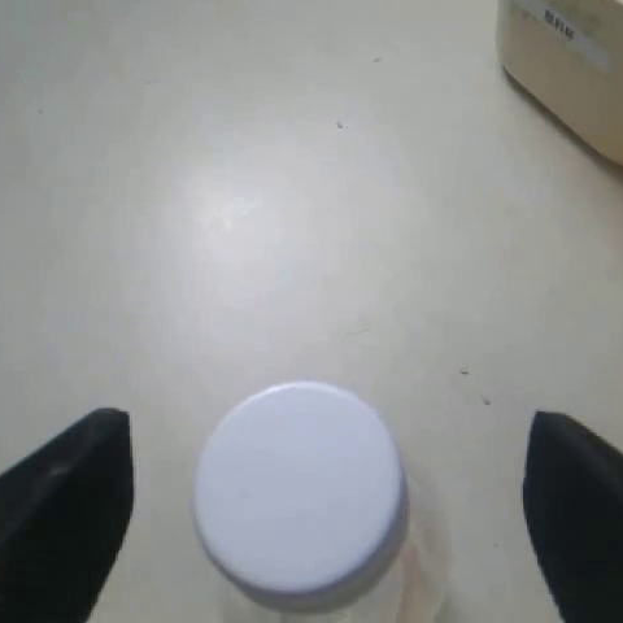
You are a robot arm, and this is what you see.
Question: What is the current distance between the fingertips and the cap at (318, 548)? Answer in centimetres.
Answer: 1.9 centimetres

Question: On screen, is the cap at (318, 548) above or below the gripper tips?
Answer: below

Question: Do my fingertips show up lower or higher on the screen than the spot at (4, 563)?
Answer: higher

